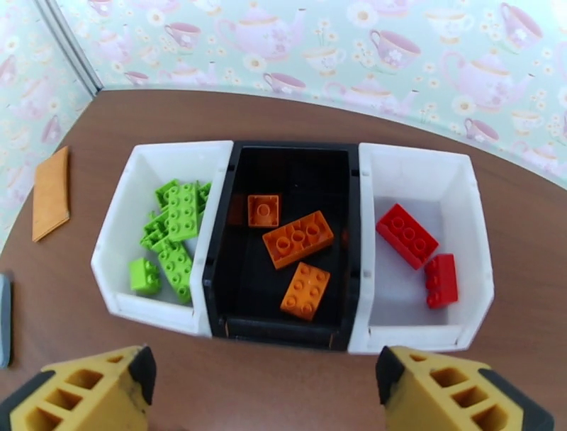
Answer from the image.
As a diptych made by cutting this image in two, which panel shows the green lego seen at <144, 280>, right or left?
left

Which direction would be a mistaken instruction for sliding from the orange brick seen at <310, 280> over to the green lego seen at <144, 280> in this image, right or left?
right

